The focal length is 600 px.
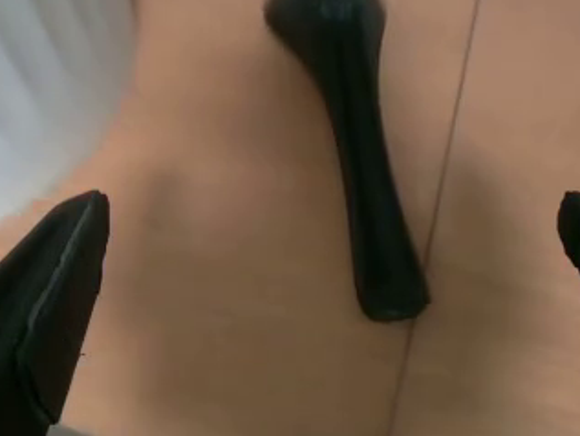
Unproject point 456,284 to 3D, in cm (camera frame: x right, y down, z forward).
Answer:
(5.7, 2.3, 20.4)

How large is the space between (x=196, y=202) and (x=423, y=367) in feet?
0.320

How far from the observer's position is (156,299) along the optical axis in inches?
7.93

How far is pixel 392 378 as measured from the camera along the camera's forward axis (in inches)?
7.48

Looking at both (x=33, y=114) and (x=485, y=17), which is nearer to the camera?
(x=33, y=114)

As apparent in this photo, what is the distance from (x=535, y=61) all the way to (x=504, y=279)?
0.350 feet

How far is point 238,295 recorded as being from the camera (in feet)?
0.663

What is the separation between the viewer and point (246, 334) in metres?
0.196

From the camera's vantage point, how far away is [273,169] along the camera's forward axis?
0.224m

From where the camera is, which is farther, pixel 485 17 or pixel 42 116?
pixel 485 17

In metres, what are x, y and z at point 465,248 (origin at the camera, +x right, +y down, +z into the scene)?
(0.062, 0.011, 0.211)

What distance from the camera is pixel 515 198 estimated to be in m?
0.221

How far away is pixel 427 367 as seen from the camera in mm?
191

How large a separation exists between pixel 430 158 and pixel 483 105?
0.121 ft

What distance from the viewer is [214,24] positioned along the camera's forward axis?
0.254m

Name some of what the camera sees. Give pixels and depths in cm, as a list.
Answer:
- spoon (348, 132): 21.3 cm
